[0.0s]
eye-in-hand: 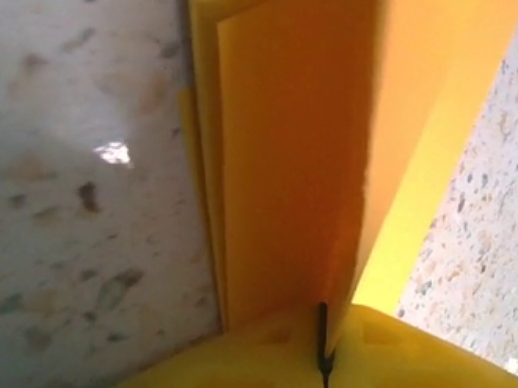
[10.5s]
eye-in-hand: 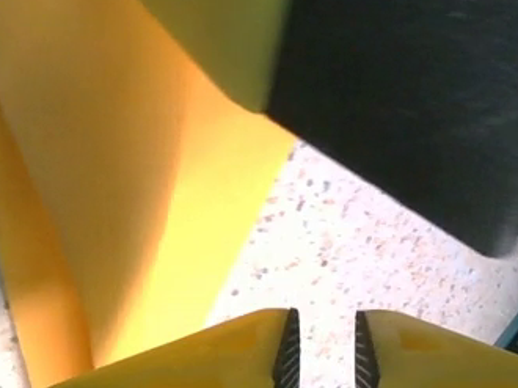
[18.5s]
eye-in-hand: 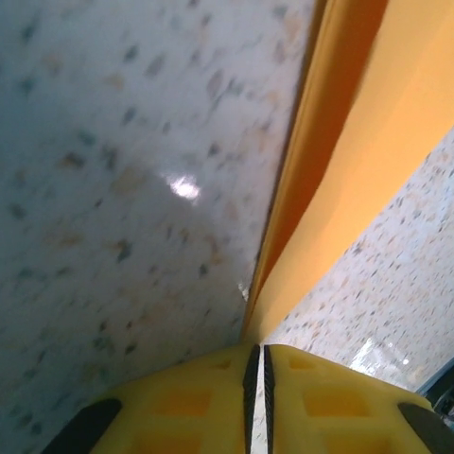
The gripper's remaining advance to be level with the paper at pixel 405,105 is 2.0cm.
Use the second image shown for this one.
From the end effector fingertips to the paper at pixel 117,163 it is 4.4cm.
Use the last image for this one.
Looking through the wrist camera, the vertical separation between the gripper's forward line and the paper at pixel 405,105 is 5.9cm up.
